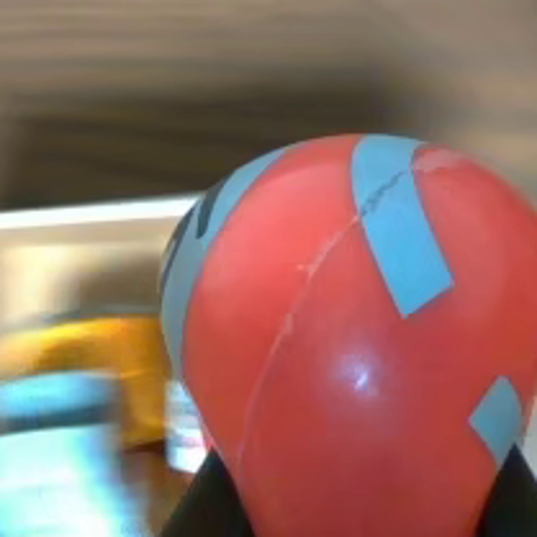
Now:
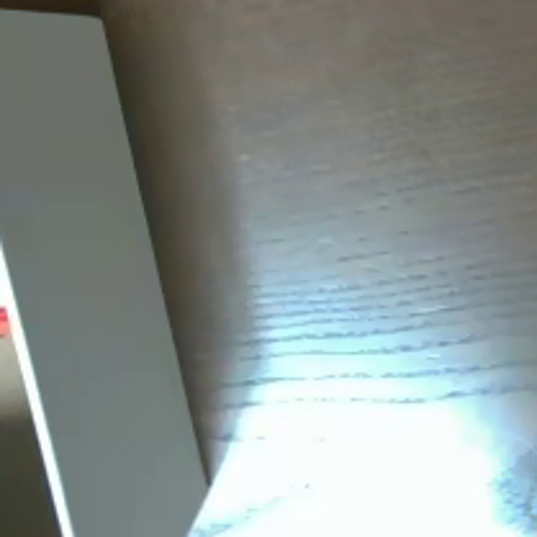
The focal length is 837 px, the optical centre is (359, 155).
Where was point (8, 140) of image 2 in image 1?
hidden
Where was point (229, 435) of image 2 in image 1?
out of view
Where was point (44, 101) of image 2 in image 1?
hidden
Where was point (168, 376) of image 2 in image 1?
out of view
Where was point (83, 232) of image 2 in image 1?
hidden
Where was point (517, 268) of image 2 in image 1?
out of view
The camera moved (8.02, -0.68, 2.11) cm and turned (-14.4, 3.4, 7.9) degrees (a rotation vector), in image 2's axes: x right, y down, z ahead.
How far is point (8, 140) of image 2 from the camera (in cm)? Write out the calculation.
Match in image 1: hidden, so can't triangulate
Estimated depth ≈ 22.5 cm
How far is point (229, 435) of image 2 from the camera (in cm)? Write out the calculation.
Match in image 1: out of view, so can't triangulate
Estimated depth ≈ 31.9 cm
